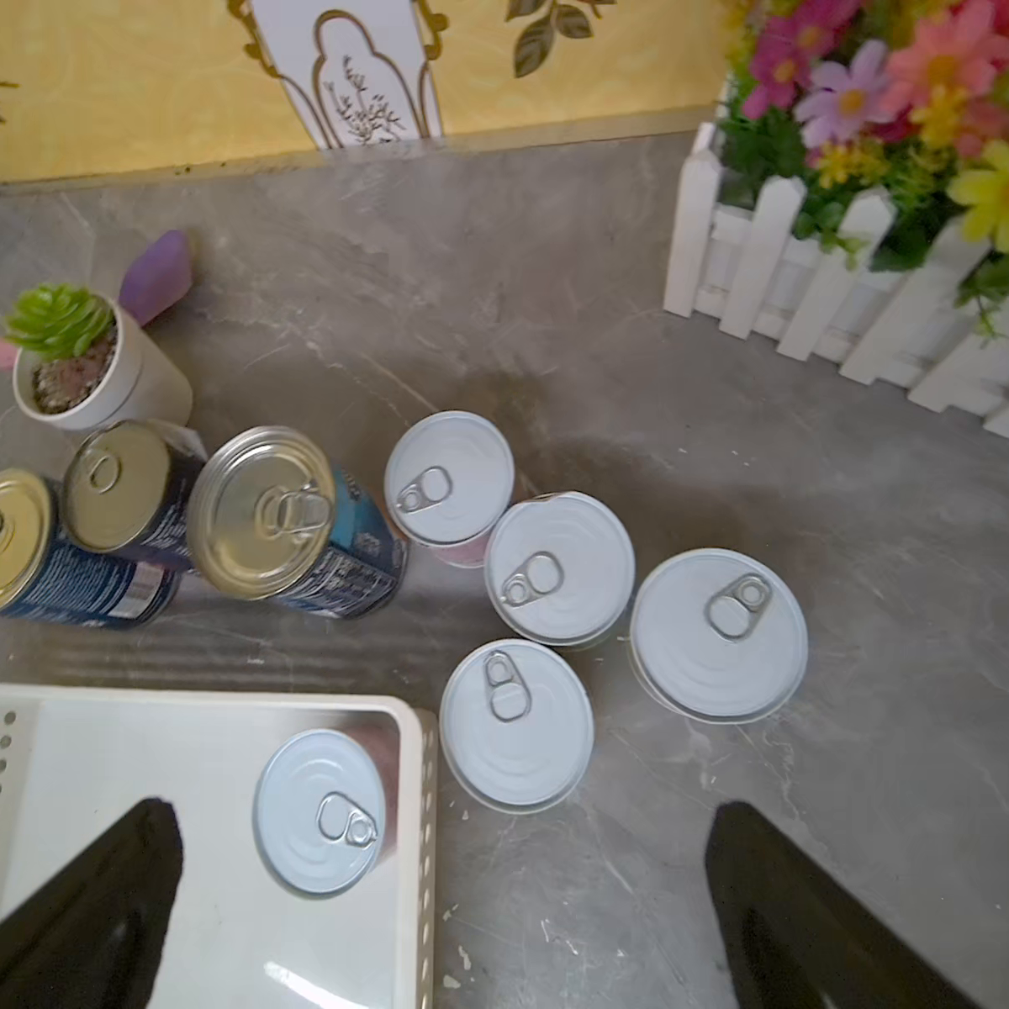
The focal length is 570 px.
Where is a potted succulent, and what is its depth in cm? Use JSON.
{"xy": [92, 372], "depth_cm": 39.1}
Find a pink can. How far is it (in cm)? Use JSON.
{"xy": [451, 467], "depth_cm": 32.6}
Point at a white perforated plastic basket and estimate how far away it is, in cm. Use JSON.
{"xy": [19, 768], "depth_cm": 40.8}
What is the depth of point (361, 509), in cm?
31.0
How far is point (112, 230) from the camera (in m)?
0.544
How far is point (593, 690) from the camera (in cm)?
33.2
